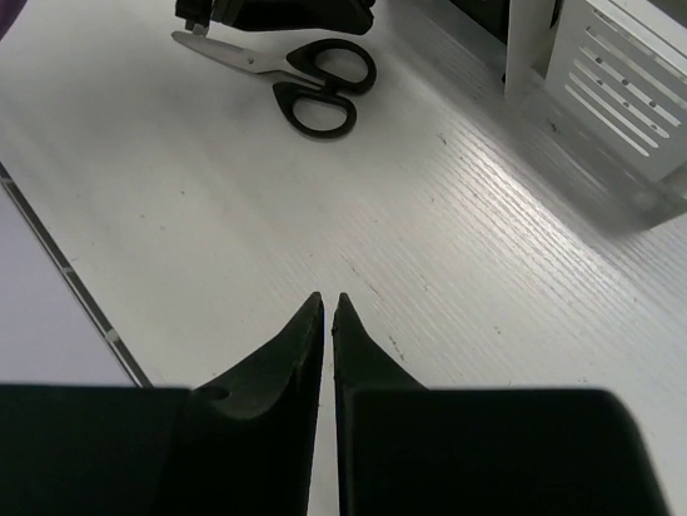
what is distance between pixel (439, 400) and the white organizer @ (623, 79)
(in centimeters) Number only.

20.1

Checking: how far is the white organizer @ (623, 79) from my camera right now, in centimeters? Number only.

18.7

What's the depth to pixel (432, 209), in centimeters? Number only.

28.8

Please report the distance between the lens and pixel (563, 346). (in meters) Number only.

0.263

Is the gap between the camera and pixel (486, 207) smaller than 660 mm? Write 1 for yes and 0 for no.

1

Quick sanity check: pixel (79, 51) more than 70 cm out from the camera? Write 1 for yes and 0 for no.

0

